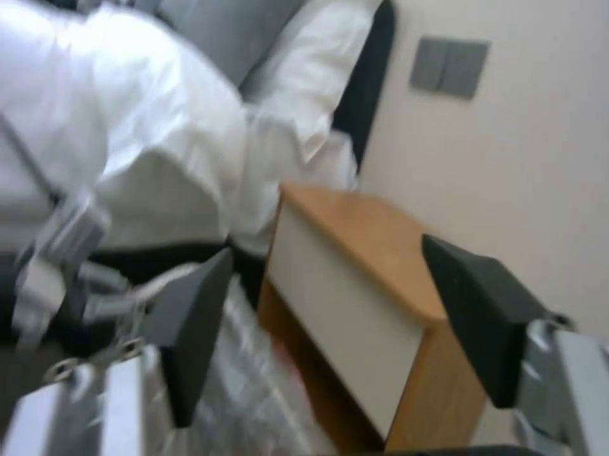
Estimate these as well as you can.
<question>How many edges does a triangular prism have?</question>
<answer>A triangular prism has nine edges.</answer>
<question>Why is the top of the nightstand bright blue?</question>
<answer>The nightstand's top isn't blue; it is an orange-brown wood colour.</answer>
<question>In terms of distance from the camera, does the table at pixel (368, 240) exceed the point at (361, 198)? Return JSON.</question>
<answer>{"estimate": false}</answer>
<question>Report the depth value at the point at (354, 284). Give it in mm. No need to be exact. Return JSON.</question>
<answer>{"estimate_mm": 487}</answer>
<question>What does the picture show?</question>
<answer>A tilted, blurry view of a bedroom with white bedding, a wooden nightstand against a pale wall, and dark gripper fingers at the lower edges.</answer>
<question>I want to know how far the point at (287, 218) is from the camera. Give it in mm. No need to be exact. Return JSON.</question>
<answer>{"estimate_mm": 636}</answer>
<question>How far off is the table at pixel (368, 240) from the point at (172, 180), in mm? No need to be exact. Return JSON.</question>
<answer>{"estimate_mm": 352}</answer>
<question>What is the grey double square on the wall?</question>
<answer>A wall switch or socket plate.</answer>
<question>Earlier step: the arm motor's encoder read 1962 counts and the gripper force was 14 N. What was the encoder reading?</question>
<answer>The encoder read 1962 counts.</answer>
